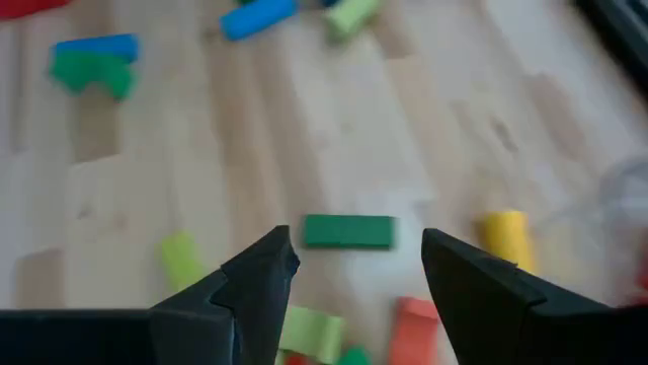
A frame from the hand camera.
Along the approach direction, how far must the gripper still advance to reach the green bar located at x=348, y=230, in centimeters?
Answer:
About 13.2 centimeters, forward only.
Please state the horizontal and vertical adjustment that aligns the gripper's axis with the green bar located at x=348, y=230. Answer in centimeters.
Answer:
Go 0.4 centimeters right and 6.9 centimeters down.
